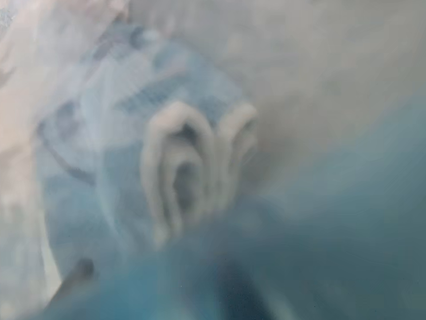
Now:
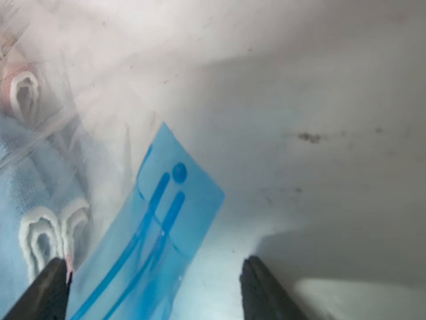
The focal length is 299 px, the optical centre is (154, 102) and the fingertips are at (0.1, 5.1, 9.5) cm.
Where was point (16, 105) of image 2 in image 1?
out of view
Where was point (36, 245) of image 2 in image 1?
[172, 190]
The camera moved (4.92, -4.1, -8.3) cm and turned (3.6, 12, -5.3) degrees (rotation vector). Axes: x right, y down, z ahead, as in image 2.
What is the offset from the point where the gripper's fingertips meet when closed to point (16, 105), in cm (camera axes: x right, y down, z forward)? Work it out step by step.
Same point in image 1: out of view, so can't triangulate
Estimated depth ≈ 20.1 cm
Right of the camera = (x − centre x) × depth / focal length = (16 − 154) × 20.1 / 299 = -9.3 cm
Down from the camera = (y − centre y) × depth / focal length = (105 − 102) × 20.1 / 299 = 0.2 cm
From the fingertips = (right, down, depth) − fingertips = (-9.3, 0.2, 20.1) − (0.1, 5.1, 9.5) = (-9.4, -4.9, 10.6) cm
Would closing now pinch that exact spot? no
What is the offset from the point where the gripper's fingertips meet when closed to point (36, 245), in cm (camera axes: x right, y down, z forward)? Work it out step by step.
Same point in image 1: (172, 190)
Lens distortion: small
Without the rotation = (172, 190) rotated by (-3.6, -12, 5.3) degrees = (99, 210)
Parallax in x = 99 − 36 = 63 px
Pixels from centre = 99 − 154 = -55 px
Depth = (focal length × move right − pixels from centre × move ahead) / parallax = (299 × 4.92 − (-55) × (-8.3)) / 63 = (1471.08 − 456.5) / 63 = 1014.58 / 63 = 16.1 cm
Right of the camera ≈ -6.3 cm
Down from the camera ≈ 7.1 cm
From the fingertips = (right, down, depth) − fingertips = (-6.3, 7.1, 16.1) − (0.1, 5.1, 9.5) = (-6.4, 2.0, 6.6) cm
Would closing now pinch that exact spot? no
